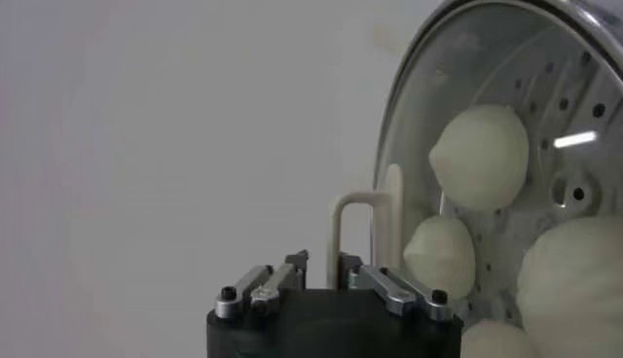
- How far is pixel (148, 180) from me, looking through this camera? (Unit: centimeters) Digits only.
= 54.1
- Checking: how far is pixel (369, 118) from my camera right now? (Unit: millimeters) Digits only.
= 559
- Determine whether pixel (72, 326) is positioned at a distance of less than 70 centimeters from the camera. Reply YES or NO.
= YES.
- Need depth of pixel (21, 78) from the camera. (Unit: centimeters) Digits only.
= 54.3
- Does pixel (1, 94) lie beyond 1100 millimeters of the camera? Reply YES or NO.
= NO.
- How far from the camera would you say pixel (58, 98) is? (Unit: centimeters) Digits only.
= 54.3
